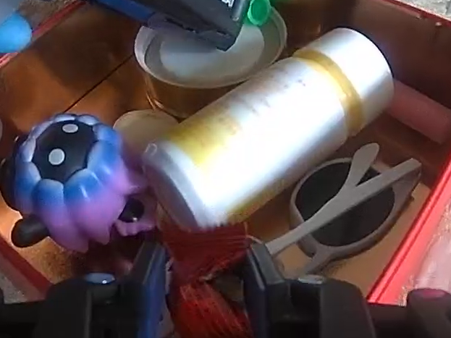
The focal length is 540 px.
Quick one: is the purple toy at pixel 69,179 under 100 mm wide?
Yes.
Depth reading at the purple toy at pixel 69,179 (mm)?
189 mm.
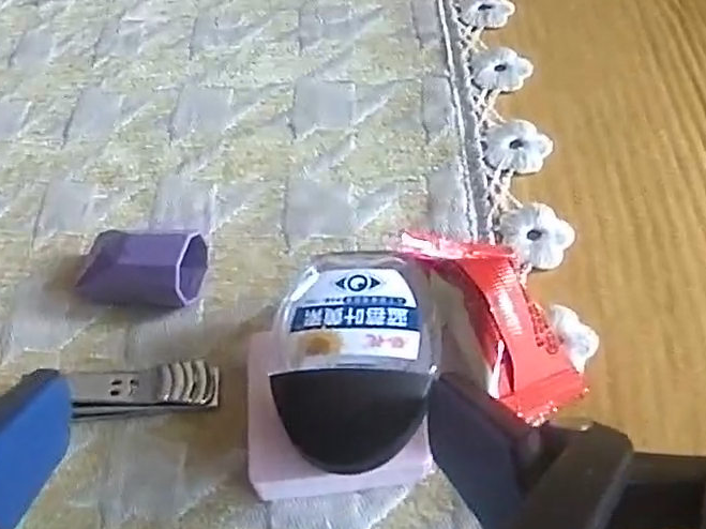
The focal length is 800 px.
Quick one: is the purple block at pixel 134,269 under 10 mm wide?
No.
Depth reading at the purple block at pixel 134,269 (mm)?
218 mm.
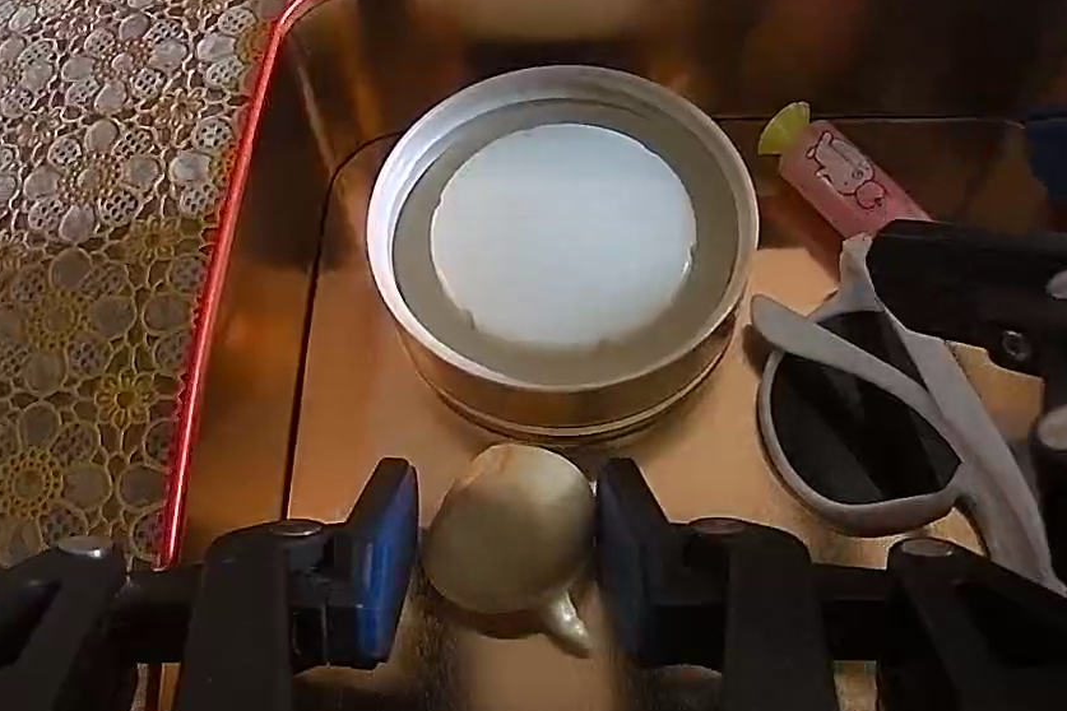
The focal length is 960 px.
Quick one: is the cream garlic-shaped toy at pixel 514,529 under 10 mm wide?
No.
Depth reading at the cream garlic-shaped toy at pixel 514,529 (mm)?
131 mm.
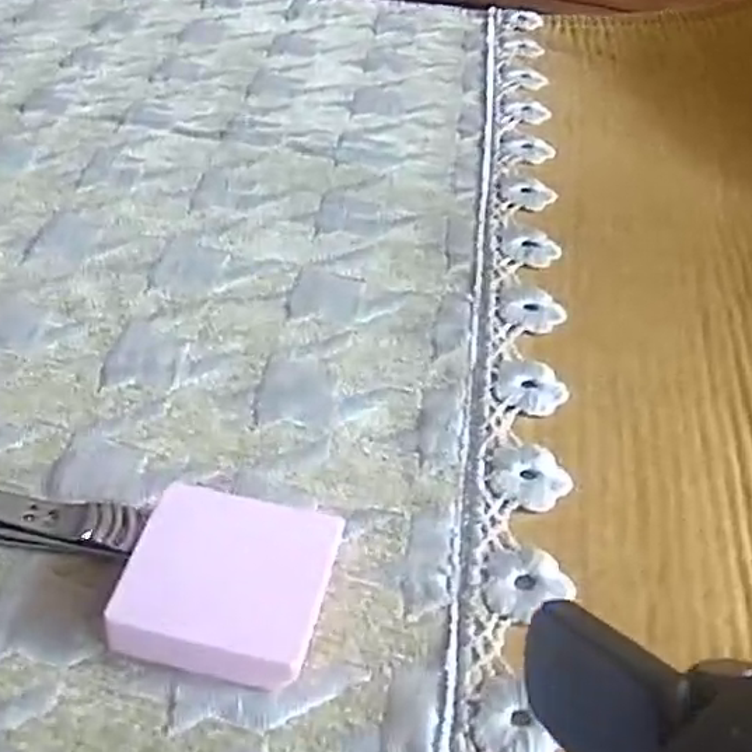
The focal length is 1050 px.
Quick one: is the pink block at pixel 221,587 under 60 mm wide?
Yes.
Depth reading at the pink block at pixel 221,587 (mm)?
212 mm.
